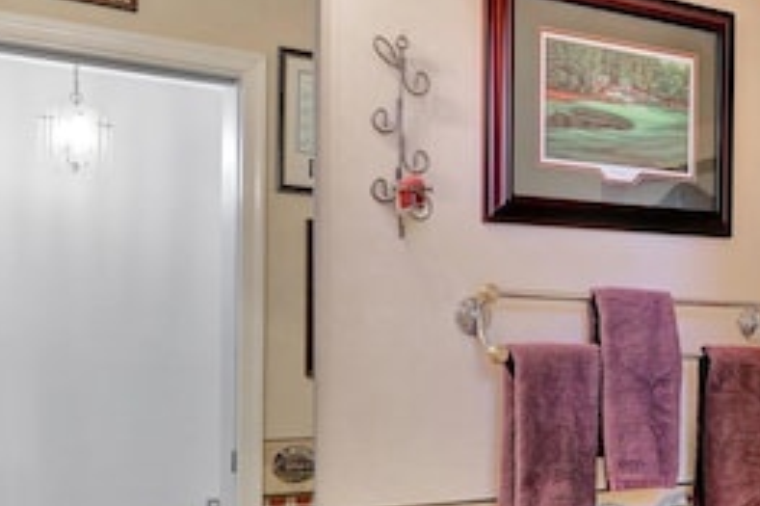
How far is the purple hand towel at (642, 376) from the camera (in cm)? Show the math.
Edges: (633, 288), (647, 490)
Real size ≈ 36.9 cm
Size in the image = √((647 - 633)² + (490 - 288)²) = 202 px
Focal length ≈ 910 px
Depth = focal length · real size / size in the image = 910 · 36.9 / 202 = 166.2 cm
